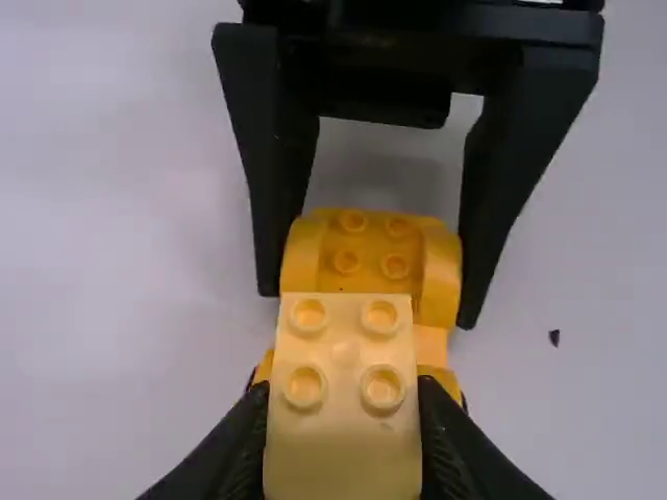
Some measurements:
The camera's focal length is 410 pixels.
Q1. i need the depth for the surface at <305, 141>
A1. About 14.8 centimetres.

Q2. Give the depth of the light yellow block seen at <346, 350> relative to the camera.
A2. About 9.3 centimetres.

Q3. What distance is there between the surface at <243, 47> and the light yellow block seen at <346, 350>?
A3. About 8.2 centimetres.

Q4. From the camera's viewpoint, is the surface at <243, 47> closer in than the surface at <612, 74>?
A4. Yes.

